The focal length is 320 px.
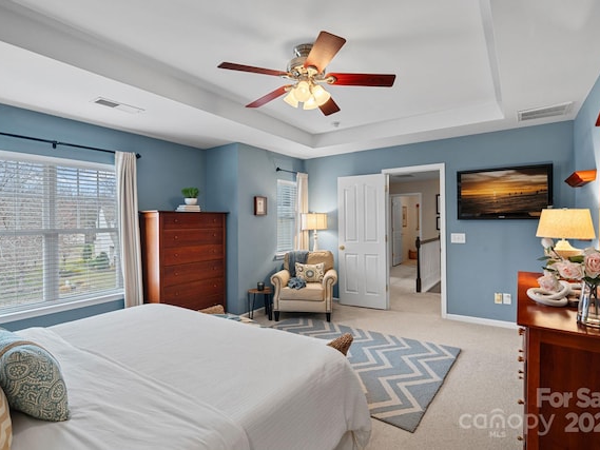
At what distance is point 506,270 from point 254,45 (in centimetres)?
376

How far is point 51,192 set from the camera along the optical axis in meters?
3.26

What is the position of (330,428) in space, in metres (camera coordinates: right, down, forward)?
(0.14, 0.94, 1.47)

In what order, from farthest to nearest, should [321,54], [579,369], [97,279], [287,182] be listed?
[287,182] > [97,279] > [321,54] > [579,369]

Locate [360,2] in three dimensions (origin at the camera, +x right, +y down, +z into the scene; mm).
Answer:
(368, -1354, 1934)

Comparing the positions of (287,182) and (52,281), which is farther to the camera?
(287,182)

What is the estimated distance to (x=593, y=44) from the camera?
198cm

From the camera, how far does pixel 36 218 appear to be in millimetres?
3151

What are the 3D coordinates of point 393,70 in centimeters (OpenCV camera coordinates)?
(82, -135, 277)

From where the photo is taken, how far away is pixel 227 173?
4.54m

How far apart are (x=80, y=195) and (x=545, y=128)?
17.2ft

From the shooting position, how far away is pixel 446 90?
3.19 meters

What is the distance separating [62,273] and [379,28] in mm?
3681

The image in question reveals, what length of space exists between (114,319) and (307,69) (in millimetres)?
2213

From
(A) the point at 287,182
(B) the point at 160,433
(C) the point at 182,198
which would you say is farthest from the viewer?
(A) the point at 287,182

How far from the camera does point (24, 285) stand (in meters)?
3.06

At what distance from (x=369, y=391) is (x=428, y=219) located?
7124 millimetres

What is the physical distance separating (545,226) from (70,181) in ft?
14.4

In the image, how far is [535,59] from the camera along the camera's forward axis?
218cm

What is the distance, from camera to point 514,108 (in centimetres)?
312

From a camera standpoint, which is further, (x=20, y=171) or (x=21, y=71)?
(x=20, y=171)

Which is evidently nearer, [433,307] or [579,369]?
[579,369]

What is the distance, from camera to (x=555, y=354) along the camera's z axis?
4.39 feet
